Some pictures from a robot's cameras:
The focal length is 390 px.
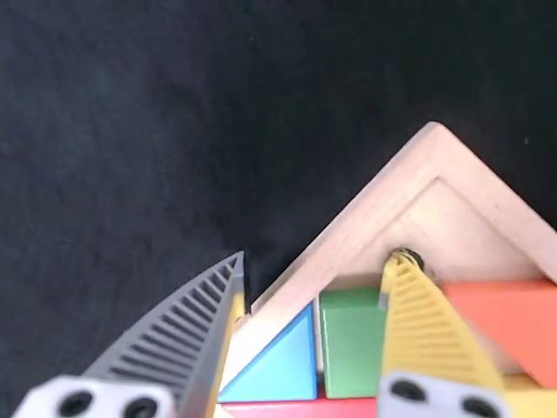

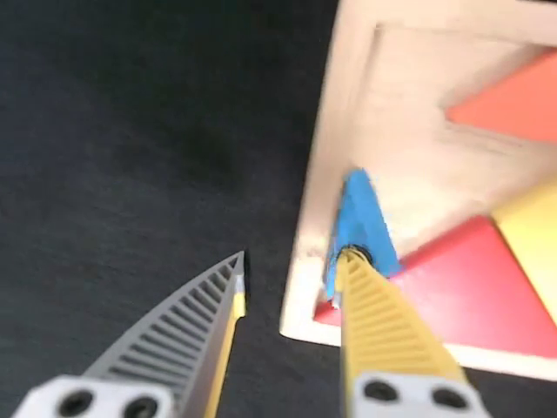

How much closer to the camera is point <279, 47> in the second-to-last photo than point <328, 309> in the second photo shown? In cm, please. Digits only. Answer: 5
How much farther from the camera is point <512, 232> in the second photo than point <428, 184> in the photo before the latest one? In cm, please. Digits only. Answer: 2
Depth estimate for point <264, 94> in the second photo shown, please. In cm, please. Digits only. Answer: 12
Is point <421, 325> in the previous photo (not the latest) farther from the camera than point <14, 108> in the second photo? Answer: No.
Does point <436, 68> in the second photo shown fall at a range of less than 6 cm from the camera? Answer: No.
